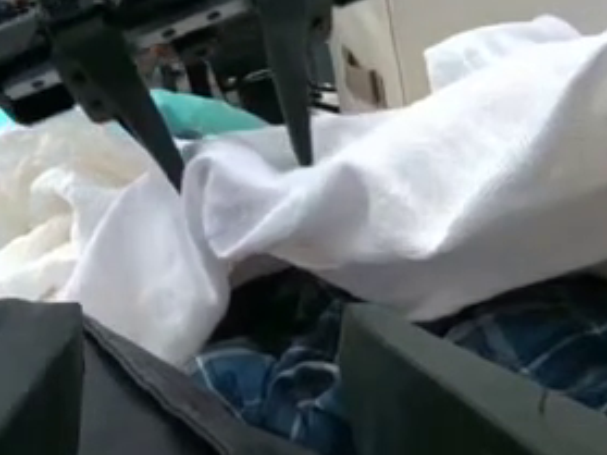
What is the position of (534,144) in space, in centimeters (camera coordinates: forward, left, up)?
(24.2, -7.0, 2.6)

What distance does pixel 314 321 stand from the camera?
305mm

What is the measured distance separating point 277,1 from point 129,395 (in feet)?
0.566

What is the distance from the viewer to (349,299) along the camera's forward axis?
0.296 meters

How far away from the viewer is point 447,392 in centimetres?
8.0

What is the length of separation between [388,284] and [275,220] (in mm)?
50

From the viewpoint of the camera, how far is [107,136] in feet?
1.290

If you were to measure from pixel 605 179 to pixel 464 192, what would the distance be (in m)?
0.041

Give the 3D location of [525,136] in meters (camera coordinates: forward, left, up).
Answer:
(0.244, -0.069, 0.029)

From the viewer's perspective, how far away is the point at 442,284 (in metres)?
0.267

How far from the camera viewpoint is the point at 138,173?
0.393 metres

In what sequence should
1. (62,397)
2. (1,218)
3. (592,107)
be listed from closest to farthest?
(62,397) → (592,107) → (1,218)

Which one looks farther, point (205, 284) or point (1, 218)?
point (1, 218)

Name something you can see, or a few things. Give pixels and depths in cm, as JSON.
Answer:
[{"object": "blue plaid shirt", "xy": [508, 347], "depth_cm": 25.7}]

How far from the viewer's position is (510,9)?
0.454m

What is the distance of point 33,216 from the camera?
399 mm

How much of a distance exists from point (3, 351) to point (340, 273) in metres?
0.198

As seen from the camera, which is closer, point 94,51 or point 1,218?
point 94,51
